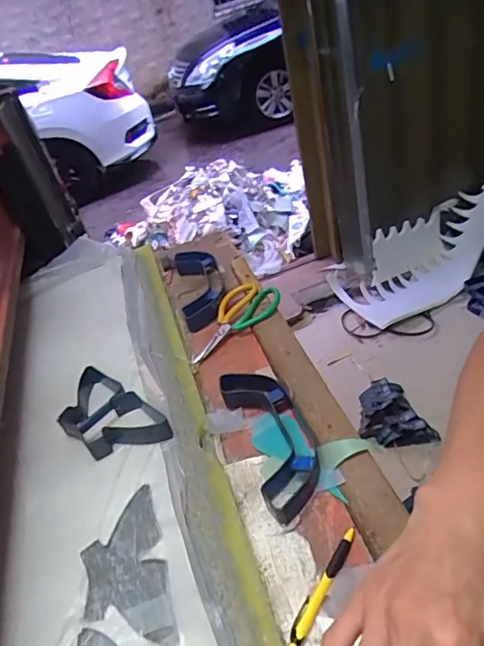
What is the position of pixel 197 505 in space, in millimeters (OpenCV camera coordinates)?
(-51, 208, 559)

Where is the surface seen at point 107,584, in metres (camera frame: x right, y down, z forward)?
(-0.141, 0.274, 0.513)

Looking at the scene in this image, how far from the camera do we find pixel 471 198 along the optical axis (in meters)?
2.397

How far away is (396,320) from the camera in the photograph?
218.0cm

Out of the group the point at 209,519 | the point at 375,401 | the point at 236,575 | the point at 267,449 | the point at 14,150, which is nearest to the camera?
the point at 236,575

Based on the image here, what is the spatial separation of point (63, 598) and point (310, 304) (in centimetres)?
197.9

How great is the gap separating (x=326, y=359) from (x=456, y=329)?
57.4 cm

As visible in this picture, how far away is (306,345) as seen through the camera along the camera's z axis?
83.91 inches

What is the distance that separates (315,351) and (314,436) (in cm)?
151.1

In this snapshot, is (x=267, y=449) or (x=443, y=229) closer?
(x=267, y=449)

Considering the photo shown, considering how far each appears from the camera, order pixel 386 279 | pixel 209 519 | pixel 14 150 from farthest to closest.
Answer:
pixel 386 279 > pixel 14 150 > pixel 209 519

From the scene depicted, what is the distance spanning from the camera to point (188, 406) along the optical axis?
693mm

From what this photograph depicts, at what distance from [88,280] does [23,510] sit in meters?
0.549

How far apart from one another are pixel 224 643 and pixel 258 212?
8.639ft

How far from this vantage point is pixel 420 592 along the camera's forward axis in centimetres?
28.3

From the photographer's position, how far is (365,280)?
7.750ft

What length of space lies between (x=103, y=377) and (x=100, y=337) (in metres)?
0.110

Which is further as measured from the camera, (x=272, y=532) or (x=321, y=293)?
(x=321, y=293)

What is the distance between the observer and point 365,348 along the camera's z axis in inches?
82.76

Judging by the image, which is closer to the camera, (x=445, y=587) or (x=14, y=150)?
(x=445, y=587)

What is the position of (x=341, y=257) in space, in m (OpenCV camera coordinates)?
(0.519, -0.341, 2.550)

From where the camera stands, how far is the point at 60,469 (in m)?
0.663

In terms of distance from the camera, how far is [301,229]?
2.771 metres
